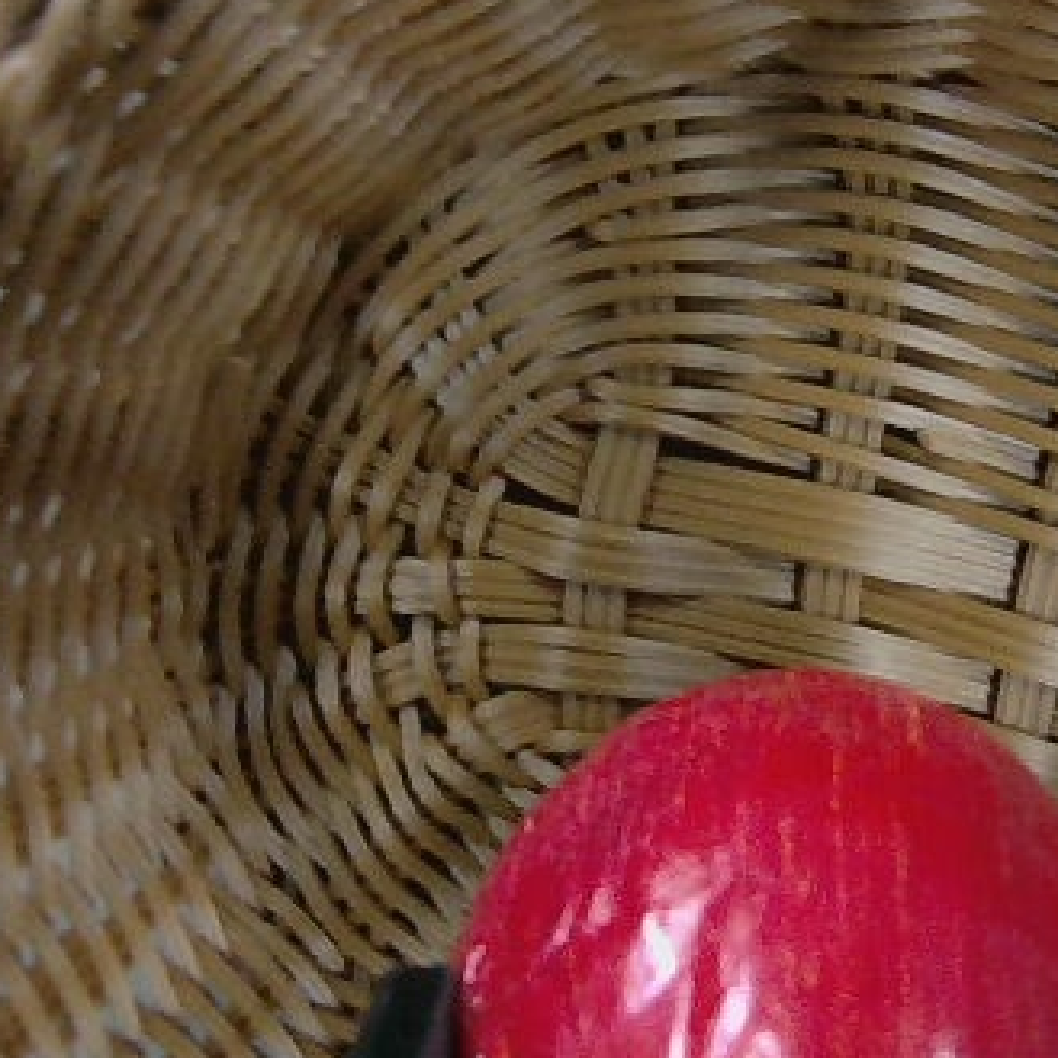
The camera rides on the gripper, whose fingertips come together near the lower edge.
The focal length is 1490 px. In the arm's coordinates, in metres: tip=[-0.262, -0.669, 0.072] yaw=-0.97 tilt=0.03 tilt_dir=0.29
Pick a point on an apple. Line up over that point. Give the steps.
Apple: pixel (795, 959)
Where the gripper would land: (798, 1040)
Error right in the image ≈ -0.002 m
Error up in the image ≈ 0.018 m
Image right, in the arm's axes = (cos(yaw), sin(yaw)) = (cos(-0.97), sin(-0.97)) = (0.565, -0.825)
Image up, in the arm's axes = (-sin(yaw), cos(yaw)) = (0.825, 0.565)
Move = error right * image right + error up * image up = -0.002 * (0.565, -0.825) + 0.018 * (0.825, 0.565) = (0.014, 0.012) m
New position = tip + move = (-0.262, -0.669) + (0.014, 0.012) = (-0.248, -0.657) m
Distance to move = sqrt(0.014^2 + 0.012^2) = 0.018 m
Lined up before moving (within 0.02 m)? 0.018 < 0.02, so yes
